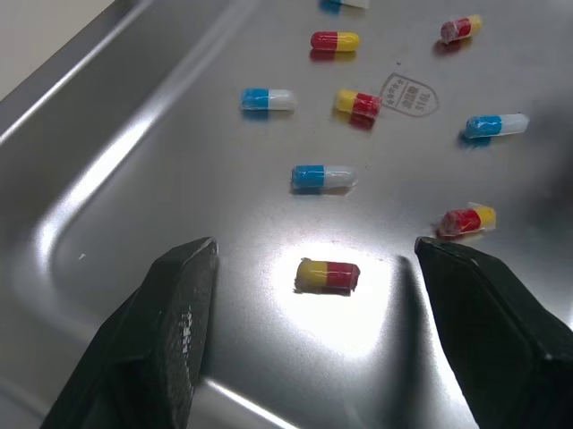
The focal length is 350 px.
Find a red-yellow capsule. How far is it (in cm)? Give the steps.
Position in the image: (327, 273)
Edges: (296, 275), (357, 278)
Apparent size = sqrt((357 - 296)**2 + (278 - 275)**2) = 61 px
True size ~ 1.8 cm
Depth = focal length * true size / apparent size = 350 * 1.8 / 61 = 10.3 cm
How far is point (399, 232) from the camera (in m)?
0.113
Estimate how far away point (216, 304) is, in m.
0.103
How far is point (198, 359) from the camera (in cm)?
8.4
